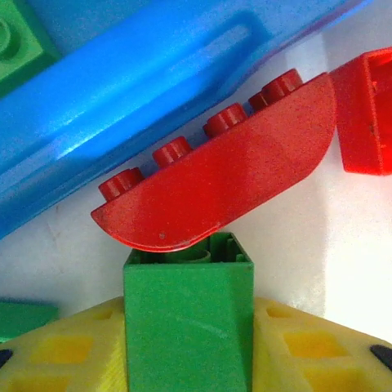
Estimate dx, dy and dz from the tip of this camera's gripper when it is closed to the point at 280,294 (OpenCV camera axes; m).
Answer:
(0.031, 0.000, 0.018)

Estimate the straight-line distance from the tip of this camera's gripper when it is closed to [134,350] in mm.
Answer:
22

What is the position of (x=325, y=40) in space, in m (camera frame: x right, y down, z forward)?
(0.041, -0.049, 0.102)

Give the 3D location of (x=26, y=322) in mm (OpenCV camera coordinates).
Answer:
(-51, 38, 94)

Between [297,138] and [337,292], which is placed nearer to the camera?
[297,138]

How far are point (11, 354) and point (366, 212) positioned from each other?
10.8 centimetres

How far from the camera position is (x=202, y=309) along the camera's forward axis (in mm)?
76

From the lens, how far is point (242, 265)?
76 millimetres

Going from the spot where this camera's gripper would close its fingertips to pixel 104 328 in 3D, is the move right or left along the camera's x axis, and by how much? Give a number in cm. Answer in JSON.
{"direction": "left", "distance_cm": 1.9}

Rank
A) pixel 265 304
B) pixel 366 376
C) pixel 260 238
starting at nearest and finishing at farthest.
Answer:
pixel 366 376 → pixel 265 304 → pixel 260 238

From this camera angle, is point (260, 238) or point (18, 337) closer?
point (18, 337)

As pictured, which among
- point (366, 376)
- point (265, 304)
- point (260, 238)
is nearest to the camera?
point (366, 376)

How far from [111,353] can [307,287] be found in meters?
0.07

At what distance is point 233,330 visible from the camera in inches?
3.01

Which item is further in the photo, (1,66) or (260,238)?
(260,238)

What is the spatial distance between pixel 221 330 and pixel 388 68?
0.08 meters

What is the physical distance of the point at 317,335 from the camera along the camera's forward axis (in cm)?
7.1

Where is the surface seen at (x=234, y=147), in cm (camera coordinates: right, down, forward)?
(0.9, -1.1, 7.3)

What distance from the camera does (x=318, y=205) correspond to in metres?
0.11

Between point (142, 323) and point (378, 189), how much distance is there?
0.286 ft

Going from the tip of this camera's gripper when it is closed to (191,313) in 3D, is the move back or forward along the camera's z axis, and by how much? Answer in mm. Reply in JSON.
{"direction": "back", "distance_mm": 18}

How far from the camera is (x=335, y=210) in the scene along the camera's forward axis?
0.357 feet

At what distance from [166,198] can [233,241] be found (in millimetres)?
33

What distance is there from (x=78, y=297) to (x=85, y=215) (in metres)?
0.03

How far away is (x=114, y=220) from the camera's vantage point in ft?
0.24

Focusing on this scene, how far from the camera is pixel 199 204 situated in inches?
2.94

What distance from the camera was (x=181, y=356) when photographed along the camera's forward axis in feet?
0.25
